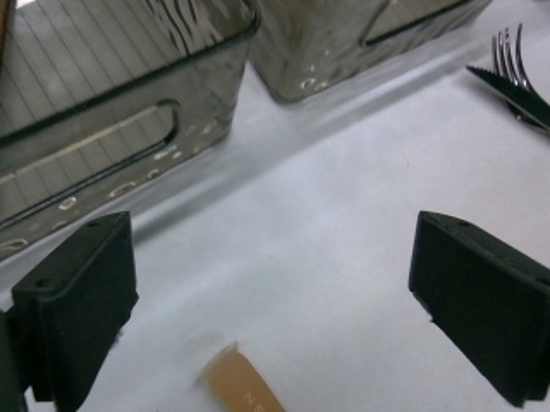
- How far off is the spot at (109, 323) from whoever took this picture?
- About 8.1 cm from the camera.
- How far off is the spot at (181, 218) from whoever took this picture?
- About 17.1 cm from the camera.
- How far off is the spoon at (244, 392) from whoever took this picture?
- About 14.6 cm from the camera.
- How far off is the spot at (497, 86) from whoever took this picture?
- About 22.2 cm from the camera.
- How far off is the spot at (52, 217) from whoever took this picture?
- About 14.0 cm from the camera.
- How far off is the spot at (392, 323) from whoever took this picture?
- About 17.7 cm from the camera.
